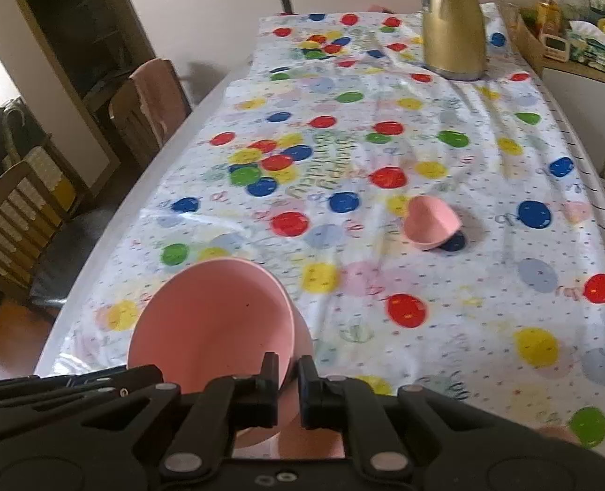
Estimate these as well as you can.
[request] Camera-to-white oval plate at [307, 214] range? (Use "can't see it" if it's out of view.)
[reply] can't see it
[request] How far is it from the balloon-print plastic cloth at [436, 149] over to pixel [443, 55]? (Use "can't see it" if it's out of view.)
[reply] My estimate is 0.29 m.
